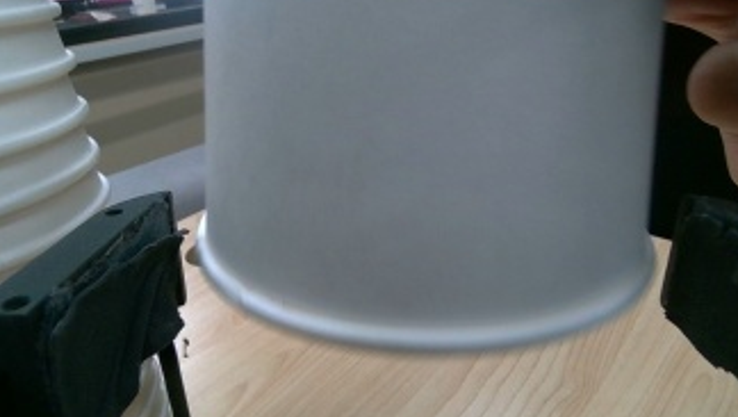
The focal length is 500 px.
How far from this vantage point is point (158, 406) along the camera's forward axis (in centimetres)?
19.2

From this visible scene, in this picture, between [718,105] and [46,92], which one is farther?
[46,92]

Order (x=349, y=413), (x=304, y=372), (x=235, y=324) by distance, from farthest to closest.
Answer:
(x=235, y=324)
(x=304, y=372)
(x=349, y=413)

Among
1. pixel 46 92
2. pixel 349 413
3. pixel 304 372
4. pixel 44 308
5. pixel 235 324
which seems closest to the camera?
pixel 44 308

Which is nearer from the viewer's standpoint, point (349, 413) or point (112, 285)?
point (112, 285)

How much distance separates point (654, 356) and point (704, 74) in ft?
0.913

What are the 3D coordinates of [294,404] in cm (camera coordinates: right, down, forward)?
(-4.6, 12.2, 30.8)

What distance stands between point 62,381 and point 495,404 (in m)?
0.277

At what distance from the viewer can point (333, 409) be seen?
0.303 m

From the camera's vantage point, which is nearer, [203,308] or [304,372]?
[304,372]

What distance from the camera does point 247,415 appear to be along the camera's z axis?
30.3cm

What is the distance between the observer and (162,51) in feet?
5.279

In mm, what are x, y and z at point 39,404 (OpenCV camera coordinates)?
(-41, 24, 62)

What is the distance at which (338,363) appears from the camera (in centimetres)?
33.6

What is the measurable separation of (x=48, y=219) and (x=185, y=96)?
171.4 centimetres

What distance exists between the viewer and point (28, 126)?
0.132m

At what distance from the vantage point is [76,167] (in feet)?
0.485

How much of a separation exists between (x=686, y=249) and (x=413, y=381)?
10.11 inches

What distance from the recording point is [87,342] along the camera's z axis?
6.6 cm

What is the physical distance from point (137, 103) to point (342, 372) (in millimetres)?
1532

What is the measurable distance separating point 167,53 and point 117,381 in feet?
5.764

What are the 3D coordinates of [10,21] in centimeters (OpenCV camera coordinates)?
(-9.1, -4.7, 12.4)

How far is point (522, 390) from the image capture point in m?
0.303
